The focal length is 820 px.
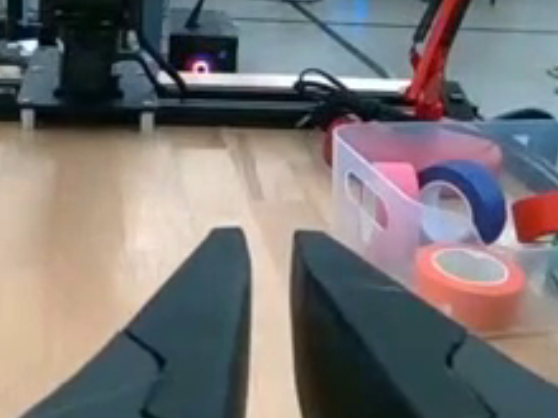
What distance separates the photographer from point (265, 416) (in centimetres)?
39.4

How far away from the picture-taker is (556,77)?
4493mm

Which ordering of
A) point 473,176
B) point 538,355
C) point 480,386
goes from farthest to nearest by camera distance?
point 473,176, point 538,355, point 480,386

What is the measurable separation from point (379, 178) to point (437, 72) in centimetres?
24.9

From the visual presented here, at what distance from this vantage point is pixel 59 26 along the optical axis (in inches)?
28.04

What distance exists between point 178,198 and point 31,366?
230 millimetres

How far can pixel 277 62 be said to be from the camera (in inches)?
146.78

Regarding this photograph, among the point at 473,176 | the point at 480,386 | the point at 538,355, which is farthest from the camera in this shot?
the point at 473,176

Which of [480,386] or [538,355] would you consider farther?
[538,355]

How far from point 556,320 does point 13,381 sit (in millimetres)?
291

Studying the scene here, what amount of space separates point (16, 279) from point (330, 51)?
3631mm

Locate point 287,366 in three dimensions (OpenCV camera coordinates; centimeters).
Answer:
(0.3, 7.9, 43.5)

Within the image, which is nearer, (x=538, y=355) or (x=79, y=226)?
(x=538, y=355)

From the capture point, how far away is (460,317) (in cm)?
46.9

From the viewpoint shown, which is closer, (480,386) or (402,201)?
(480,386)

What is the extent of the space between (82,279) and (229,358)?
1.418 ft

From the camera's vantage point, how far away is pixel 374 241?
1.677 feet

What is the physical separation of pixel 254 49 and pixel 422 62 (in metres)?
3.266

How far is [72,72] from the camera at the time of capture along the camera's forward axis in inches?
28.76

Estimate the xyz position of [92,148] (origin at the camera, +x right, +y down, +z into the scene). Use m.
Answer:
(-0.159, -0.052, 0.688)

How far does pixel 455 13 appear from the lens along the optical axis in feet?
2.283

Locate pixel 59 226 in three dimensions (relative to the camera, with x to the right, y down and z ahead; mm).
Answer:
(-148, 12, 547)

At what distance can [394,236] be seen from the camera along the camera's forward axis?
1.600 ft
